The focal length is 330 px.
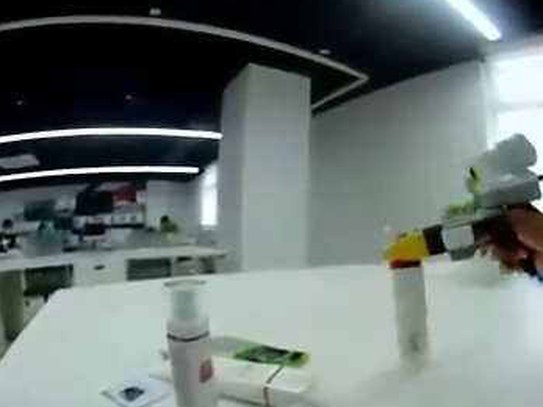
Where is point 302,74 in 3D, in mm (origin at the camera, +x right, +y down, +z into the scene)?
(289, -1406, 3374)

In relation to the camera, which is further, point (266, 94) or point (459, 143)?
point (266, 94)

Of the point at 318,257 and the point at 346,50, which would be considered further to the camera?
the point at 318,257

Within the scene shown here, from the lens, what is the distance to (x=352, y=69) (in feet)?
10.795

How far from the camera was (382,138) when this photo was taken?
330.3 centimetres

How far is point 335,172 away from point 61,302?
357.0 cm

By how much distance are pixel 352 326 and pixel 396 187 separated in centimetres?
281.5

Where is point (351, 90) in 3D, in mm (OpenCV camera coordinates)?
(887, -1388, 3721)

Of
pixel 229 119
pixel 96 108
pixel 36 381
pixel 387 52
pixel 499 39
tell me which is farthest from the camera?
pixel 96 108

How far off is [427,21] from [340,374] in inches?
114.23

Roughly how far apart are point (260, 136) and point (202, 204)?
2.884 meters

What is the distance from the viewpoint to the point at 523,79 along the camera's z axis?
196.9cm

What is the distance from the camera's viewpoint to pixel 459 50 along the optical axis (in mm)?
2473

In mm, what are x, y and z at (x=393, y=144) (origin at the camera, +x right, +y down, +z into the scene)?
(1194, -636, 3165)

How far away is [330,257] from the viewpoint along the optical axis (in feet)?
12.757

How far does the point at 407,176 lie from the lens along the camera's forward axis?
2976mm

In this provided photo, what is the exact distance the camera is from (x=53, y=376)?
0.297m

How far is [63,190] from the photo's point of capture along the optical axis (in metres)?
5.123

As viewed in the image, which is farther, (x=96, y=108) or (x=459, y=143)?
(x=96, y=108)

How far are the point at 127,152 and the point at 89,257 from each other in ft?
11.771

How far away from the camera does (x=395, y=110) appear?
3.177m

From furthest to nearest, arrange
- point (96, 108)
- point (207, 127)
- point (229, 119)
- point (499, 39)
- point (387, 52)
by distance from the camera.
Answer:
point (207, 127) > point (96, 108) > point (229, 119) > point (387, 52) > point (499, 39)

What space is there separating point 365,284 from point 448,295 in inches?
10.16
